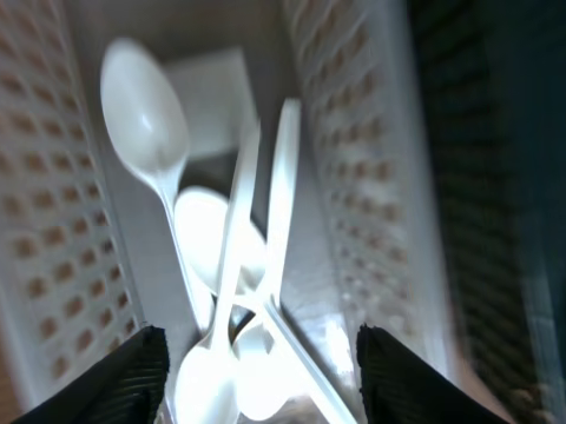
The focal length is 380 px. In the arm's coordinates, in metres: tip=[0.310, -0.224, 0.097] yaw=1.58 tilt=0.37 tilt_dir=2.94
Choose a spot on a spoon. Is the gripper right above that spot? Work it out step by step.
Spoon: pixel (144, 118)
Where the gripper would land: (241, 263)
Offset right in the picture ≈ -0.047 m
Offset up in the picture ≈ 0.070 m
Picture right, in the arm's axes = (cos(yaw), sin(yaw)) = (cos(1.58), sin(1.58)) = (-0.009, 1.000)
Picture up, in the arm's axes = (-sin(yaw), cos(yaw)) = (-1.000, -0.009)
Move = offset right * picture right + offset up * picture up = -0.047 * (-0.009, 1.000) + 0.070 * (-1.000, -0.009) = (-0.070, -0.048) m
New position = tip + move = (0.310, -0.224) + (-0.070, -0.048) = (0.240, -0.272) m
Distance to move = sqrt((-0.070)^2 + (-0.048)^2) = 0.085 m
Lined up (within 0.02 m)? 0.085 >= 0.02, so no
